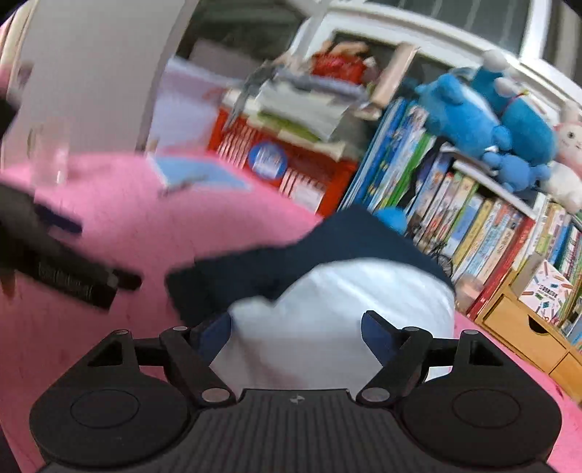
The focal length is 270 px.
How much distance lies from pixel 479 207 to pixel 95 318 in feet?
1.933

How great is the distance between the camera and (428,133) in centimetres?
43.0

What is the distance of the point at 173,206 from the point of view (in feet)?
1.192

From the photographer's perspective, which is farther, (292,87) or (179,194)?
(292,87)

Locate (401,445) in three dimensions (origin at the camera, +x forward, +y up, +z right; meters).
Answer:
(0.039, -0.037, 0.020)

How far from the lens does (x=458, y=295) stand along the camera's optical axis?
44.8 centimetres

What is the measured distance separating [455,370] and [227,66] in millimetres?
702

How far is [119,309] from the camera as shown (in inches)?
7.50

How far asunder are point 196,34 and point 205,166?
1.017ft

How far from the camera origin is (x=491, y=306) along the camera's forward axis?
1.362ft

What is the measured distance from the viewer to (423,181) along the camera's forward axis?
1.496 ft

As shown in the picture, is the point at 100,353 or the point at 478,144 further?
the point at 478,144

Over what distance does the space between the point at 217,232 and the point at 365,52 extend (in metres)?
0.573

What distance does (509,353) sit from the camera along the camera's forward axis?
37.6 centimetres

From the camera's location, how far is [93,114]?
34.0 cm

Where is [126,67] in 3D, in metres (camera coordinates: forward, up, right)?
(0.334, 0.329, -0.307)

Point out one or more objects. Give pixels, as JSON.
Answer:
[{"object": "navy-and-white garment", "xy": [338, 313]}]

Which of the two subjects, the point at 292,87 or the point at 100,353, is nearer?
the point at 100,353
